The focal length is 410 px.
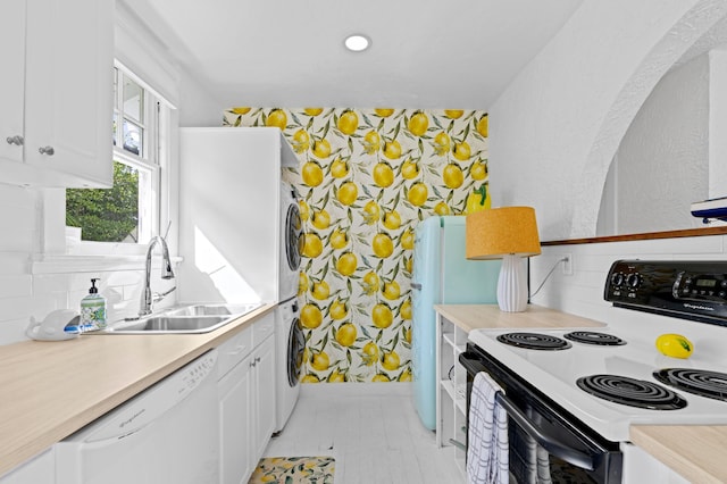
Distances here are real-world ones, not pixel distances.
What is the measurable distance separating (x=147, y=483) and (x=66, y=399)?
0.33m

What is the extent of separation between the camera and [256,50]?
8.37 feet

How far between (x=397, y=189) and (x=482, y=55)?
1.28 m

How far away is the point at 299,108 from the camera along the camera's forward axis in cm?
353

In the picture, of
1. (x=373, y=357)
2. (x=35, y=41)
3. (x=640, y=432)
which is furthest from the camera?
(x=373, y=357)

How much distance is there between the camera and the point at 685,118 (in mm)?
1850

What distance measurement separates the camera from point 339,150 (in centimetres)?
354

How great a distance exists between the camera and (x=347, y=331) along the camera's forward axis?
350 centimetres

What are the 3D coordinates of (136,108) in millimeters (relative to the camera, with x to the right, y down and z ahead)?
(-1330, -783, 2412)

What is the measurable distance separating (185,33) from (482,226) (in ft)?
6.51

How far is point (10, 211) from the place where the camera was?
145cm

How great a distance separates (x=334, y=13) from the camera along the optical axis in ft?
7.05

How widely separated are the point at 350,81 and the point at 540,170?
146 centimetres

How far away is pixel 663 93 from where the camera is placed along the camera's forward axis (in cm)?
201

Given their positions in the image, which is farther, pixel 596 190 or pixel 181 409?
pixel 596 190

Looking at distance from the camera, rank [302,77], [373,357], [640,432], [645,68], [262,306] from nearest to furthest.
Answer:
[640,432]
[645,68]
[262,306]
[302,77]
[373,357]

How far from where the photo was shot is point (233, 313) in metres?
2.48

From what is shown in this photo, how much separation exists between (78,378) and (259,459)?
146 cm

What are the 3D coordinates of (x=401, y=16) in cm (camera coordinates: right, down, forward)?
(20, -120, 218)

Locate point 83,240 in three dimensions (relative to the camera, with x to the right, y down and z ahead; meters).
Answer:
(-1.29, -0.01, 1.89)

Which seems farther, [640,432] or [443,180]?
[443,180]

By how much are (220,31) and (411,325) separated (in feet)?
8.05

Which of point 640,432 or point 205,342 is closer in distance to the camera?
point 640,432
